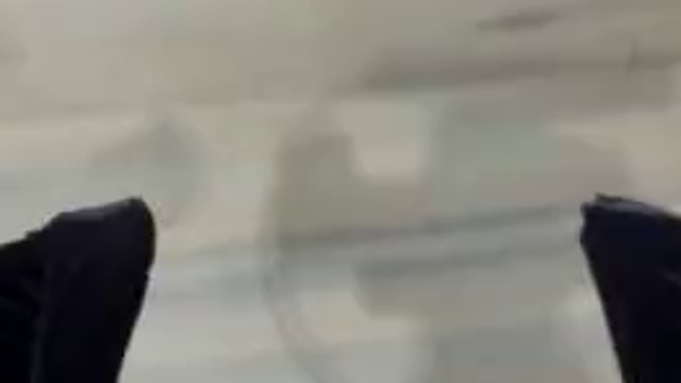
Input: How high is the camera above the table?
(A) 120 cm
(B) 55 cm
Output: B
